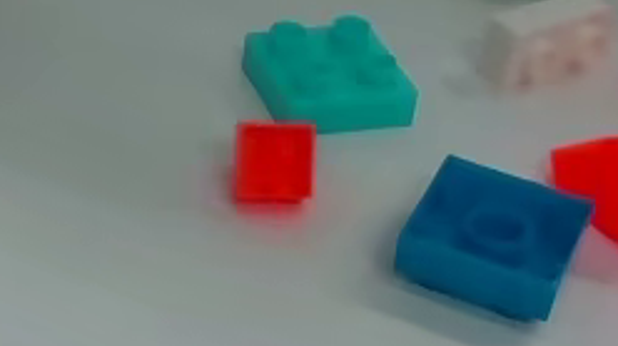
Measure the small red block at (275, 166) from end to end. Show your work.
Actual size ≈ 1.7 cm
Edge pixels: (275, 123), (275, 202)
Size in pixels = 202 - 123 = 79 px
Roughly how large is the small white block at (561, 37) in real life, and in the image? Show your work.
Actual size ≈ 3.3 cm
Edge pixels: (481, 58), (612, 25)
Size in pixels = √((612 - 481)² + (58 - 25)²) = 135 px
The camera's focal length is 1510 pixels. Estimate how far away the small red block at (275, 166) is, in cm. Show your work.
Distance = focal length · actual size / size in pixels = 1510 · 1.7 / 79 = 32.5 cm
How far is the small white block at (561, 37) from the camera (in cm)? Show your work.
Distance = focal length · actual size / size in pixels = 1510 · 3.3 / 135 = 36.9 cm
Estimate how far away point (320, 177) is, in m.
0.329
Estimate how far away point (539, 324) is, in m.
0.296
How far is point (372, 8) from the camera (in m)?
0.389
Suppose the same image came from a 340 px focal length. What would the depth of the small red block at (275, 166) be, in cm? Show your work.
Distance = focal length · actual size / size in pixels = 340 · 1.7 / 79 = 7.3 cm
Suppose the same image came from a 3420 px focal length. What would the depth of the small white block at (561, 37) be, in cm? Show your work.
Distance = focal length · actual size / size in pixels = 3420 · 3.3 / 135 = 83.6 cm
